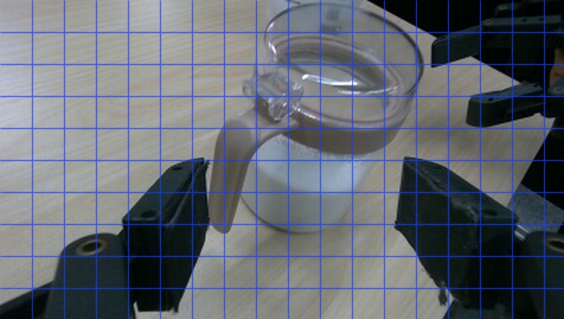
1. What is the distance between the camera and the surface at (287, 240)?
7.8 in
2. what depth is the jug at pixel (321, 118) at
5.2 in
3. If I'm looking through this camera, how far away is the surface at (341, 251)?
7.9 in
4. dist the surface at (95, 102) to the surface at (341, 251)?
8.3 in
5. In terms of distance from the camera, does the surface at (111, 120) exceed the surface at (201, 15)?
No
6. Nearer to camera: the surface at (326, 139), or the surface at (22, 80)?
The surface at (326, 139)
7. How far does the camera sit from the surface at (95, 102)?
9.5 in
